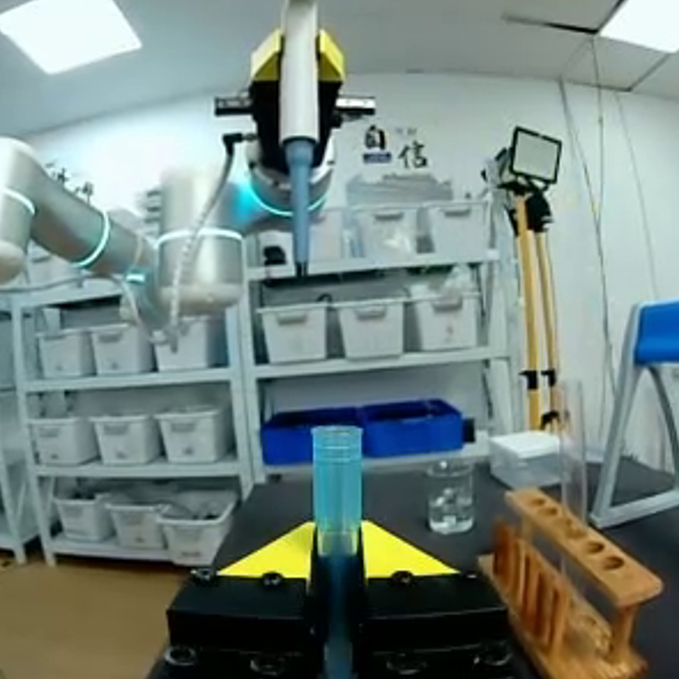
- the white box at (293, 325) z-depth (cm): 199
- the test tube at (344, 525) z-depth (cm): 11
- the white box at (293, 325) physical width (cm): 25
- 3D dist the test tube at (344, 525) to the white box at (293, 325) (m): 1.90
